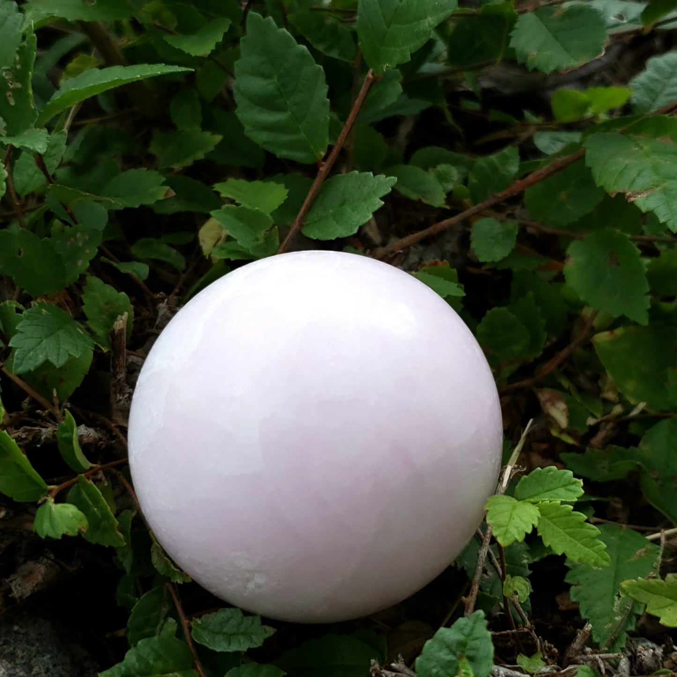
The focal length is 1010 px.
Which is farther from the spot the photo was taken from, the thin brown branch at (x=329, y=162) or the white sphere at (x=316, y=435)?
thin brown branch
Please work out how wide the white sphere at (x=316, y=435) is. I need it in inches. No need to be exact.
3
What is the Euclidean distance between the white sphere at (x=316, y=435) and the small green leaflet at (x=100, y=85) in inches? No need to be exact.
4
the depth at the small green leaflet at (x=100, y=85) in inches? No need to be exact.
8
